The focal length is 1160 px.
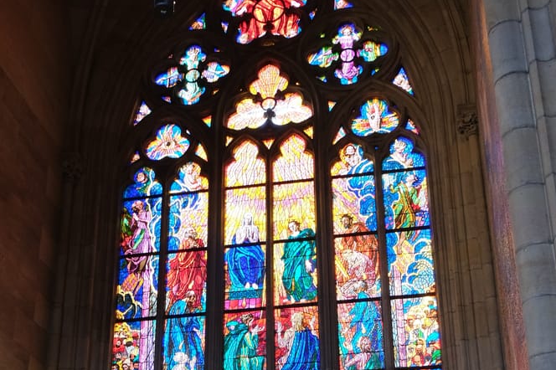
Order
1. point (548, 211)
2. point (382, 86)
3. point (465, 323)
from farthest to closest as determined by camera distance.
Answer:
1. point (382, 86)
2. point (465, 323)
3. point (548, 211)

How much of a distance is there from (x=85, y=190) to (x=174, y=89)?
184 centimetres

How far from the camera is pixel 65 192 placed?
1337 centimetres

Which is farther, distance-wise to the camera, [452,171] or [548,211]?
[452,171]

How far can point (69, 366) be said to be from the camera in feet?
40.7

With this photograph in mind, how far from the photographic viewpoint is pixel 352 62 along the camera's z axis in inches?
556

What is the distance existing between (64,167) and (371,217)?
360cm

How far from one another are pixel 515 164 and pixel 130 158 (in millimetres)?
7478

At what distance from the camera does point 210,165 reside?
13.8 meters

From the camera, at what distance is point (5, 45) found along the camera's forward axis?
12281 mm

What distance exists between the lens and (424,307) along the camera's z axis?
12.4 metres

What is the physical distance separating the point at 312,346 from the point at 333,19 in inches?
169

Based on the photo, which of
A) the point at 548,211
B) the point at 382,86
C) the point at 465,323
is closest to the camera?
the point at 548,211

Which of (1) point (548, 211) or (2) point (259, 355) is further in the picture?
(2) point (259, 355)

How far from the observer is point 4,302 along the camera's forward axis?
455 inches

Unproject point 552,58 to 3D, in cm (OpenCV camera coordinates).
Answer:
(177, -82, 747)

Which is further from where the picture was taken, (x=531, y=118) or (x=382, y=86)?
(x=382, y=86)

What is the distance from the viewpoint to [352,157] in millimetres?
13465

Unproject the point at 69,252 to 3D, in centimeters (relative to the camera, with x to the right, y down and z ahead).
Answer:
(-234, 76, 1303)

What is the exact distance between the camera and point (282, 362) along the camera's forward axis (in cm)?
1237

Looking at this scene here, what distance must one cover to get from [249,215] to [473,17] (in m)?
3.39

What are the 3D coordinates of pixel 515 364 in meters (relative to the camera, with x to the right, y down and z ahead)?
(1.96, 1.48, 9.58)

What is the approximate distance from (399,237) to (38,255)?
13.0 ft
